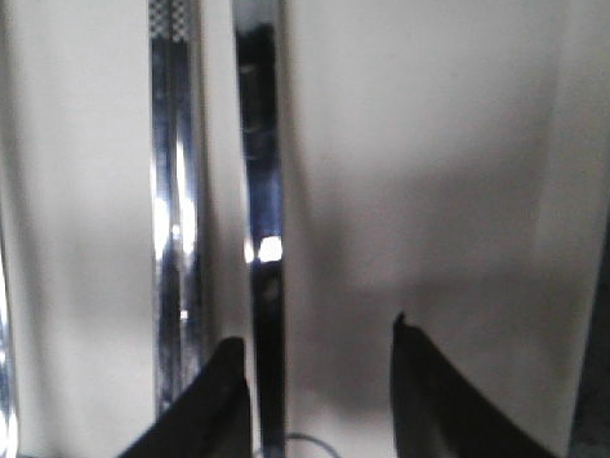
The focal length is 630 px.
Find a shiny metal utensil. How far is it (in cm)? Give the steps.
Location: (182, 172)
Edge pixels: (152, 161), (202, 161)
Span in pixels = 202 - 152 = 50 px
Actual span ≈ 1.0 cm
Depth = focal length * actual span / span in pixels = 630 * 1.0 / 50 = 12.6 cm
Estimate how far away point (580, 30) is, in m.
0.115
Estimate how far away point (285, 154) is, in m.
0.126
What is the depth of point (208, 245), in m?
0.132
